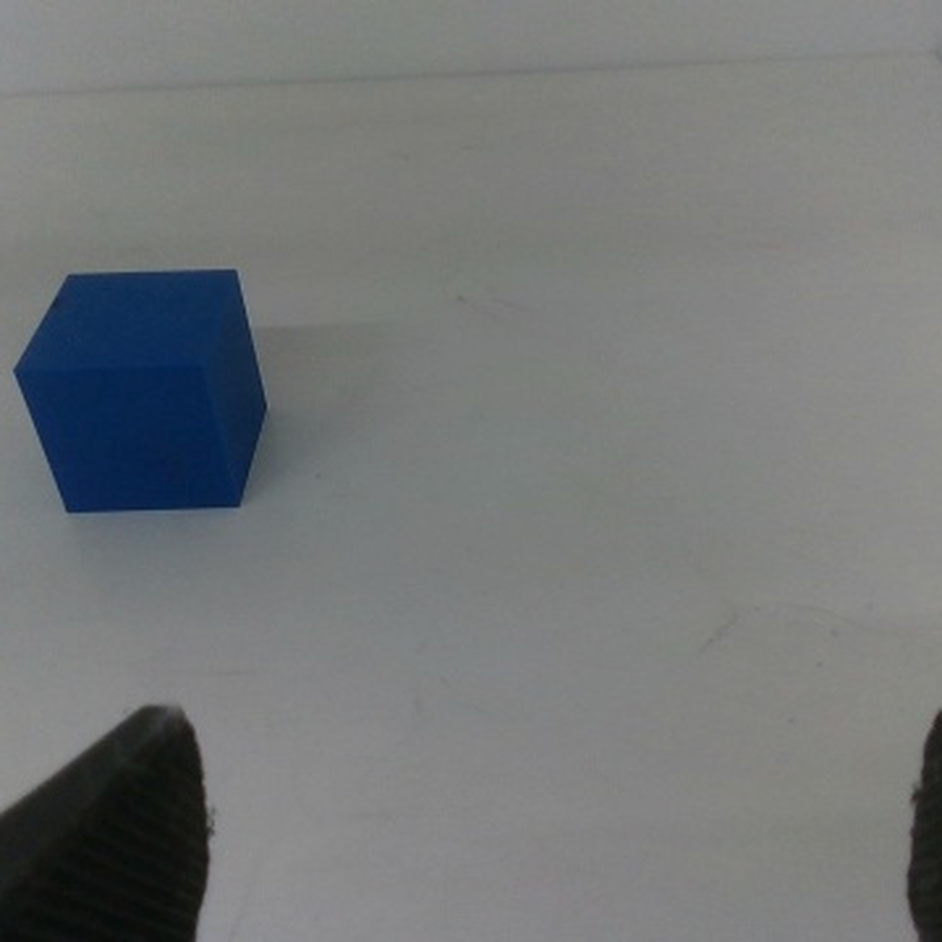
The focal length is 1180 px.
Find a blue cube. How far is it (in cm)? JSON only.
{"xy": [137, 370], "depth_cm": 31.6}
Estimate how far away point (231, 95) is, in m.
0.589
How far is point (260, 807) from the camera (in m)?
0.270
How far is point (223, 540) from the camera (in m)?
0.340
